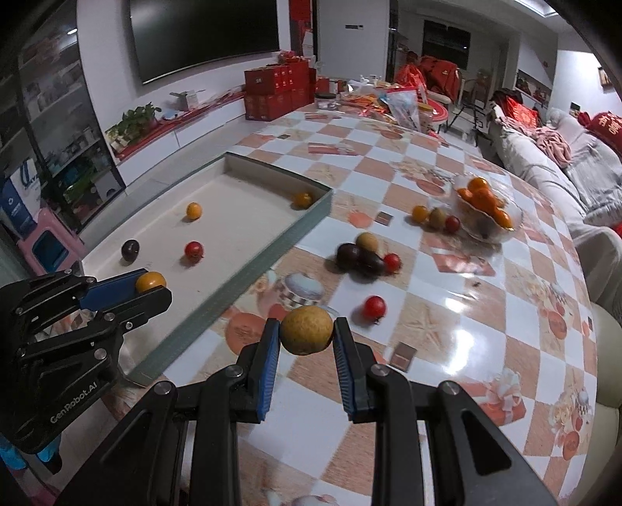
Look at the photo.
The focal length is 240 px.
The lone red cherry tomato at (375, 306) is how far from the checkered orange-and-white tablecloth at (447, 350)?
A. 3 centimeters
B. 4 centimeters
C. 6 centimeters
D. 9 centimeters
D
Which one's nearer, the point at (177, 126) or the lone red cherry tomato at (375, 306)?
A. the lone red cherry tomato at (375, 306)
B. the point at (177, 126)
A
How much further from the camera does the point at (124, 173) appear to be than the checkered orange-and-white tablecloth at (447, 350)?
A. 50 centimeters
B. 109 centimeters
B
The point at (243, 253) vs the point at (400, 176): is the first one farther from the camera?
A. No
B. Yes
A
